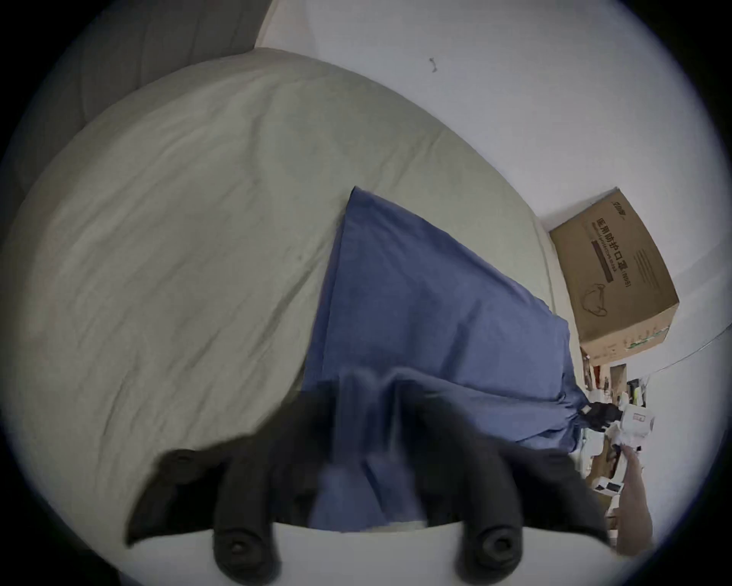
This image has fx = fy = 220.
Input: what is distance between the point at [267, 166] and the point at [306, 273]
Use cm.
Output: ~12.3 centimetres
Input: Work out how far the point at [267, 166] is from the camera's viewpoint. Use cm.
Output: That's 17.5 centimetres.
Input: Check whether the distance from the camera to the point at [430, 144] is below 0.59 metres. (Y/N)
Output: Y
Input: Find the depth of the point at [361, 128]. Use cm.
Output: I'd say 28.4 centimetres.
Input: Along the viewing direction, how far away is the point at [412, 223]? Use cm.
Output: Maybe 22.6 centimetres.
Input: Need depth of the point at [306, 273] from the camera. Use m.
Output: I'd say 0.158 metres.
